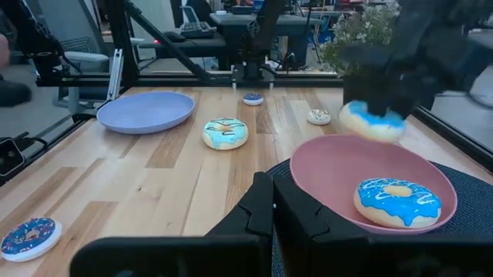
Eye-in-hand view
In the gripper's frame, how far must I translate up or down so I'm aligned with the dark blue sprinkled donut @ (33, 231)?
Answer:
It's 12.2 centimeters down in the gripper's frame.
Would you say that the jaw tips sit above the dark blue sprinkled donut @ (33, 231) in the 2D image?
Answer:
Yes.
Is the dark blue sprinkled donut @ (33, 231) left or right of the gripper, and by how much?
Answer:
23.0 centimeters to the left, more or less.
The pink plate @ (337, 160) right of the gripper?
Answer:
yes
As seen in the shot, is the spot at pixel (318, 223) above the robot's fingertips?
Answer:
No.
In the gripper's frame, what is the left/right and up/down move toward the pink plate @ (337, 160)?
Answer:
Go 12.5 centimeters to the right and 10.7 centimeters down.
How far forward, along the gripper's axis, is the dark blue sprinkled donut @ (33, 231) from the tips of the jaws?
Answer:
Approximately 10.7 centimeters.
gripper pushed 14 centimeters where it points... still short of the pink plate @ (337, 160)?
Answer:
yes
